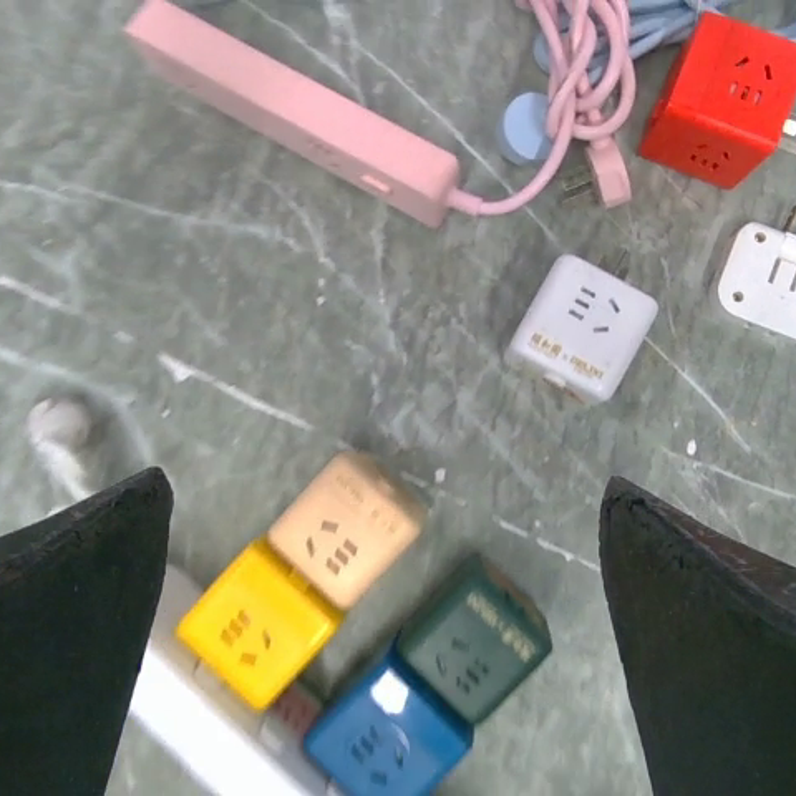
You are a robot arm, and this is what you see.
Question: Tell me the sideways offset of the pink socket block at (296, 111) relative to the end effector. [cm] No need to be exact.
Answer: 6 cm to the left

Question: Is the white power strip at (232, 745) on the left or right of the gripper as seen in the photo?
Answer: Left

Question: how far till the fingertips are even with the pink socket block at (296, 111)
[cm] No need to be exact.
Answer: 27 cm

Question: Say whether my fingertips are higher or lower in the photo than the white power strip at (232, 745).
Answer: Higher

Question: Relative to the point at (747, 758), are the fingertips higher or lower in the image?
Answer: Higher

